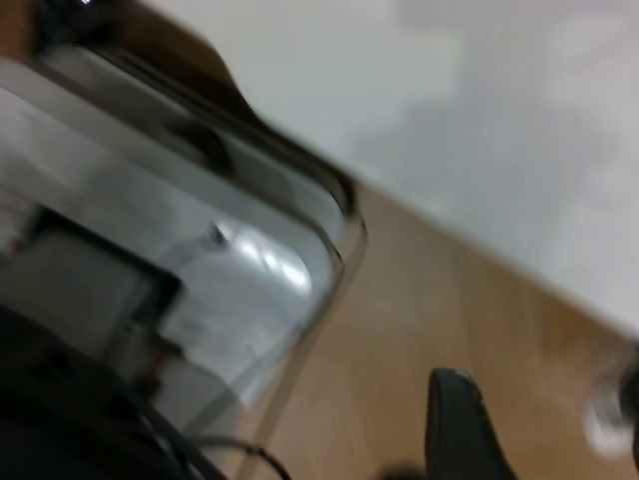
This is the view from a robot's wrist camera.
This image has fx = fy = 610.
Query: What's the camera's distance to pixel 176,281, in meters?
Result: Approximately 0.452 m.
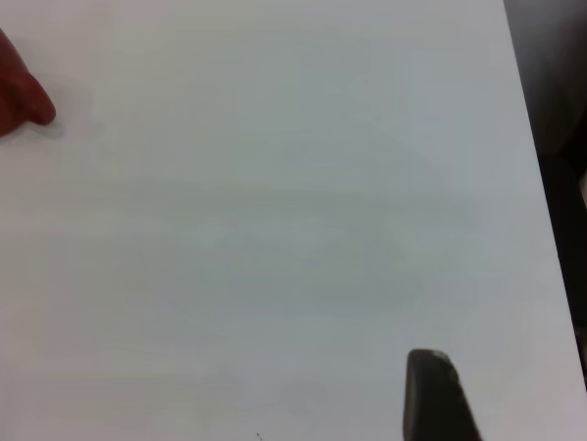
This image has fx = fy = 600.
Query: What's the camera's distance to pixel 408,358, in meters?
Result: Approximately 0.477 m.
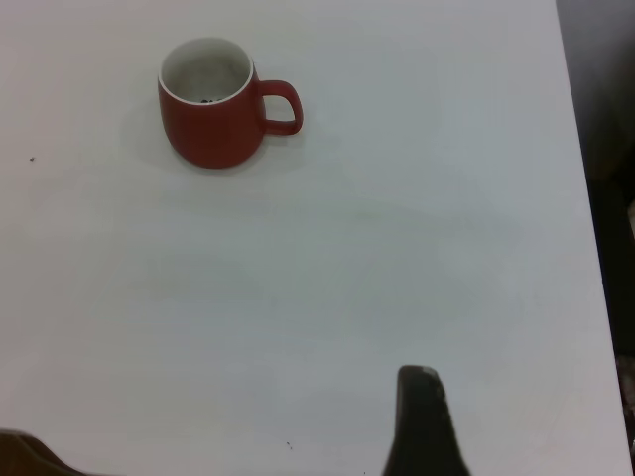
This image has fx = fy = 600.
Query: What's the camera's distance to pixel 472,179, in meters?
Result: Approximately 0.569 m.
